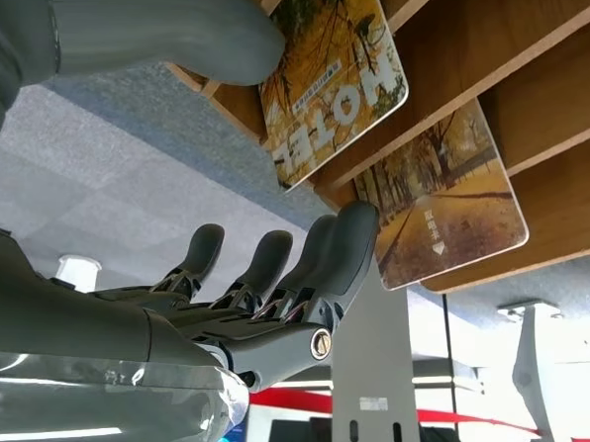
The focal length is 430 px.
### Has the spot at pixel (398, 415) got more than 2000mm of space between it and the camera? Format: JSON
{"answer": false}

### How far is the spot at pixel (389, 373) away from the spot at pixel (385, 357) in millimetres? Format: JSON
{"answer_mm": 30}

### Need depth of the spot at pixel (349, 338) from the camera. Report lengths in millimetres. Format: JSON
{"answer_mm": 839}

### How far off is the spot at pixel (385, 357) from whoever took this picture in millimetres? Format: JSON
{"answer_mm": 824}

### What's the z-distance of the spot at pixel (382, 412) from the camera in millimetres? Format: JSON
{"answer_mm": 774}

### Let me check the distance from the spot at pixel (382, 412) to the spot at pixel (349, 338). Report lengths in millimetres. Format: JSON
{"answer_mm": 146}

### Find the depth of the spot at pixel (389, 373). Report lengths in millimetres. Format: JSON
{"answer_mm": 809}

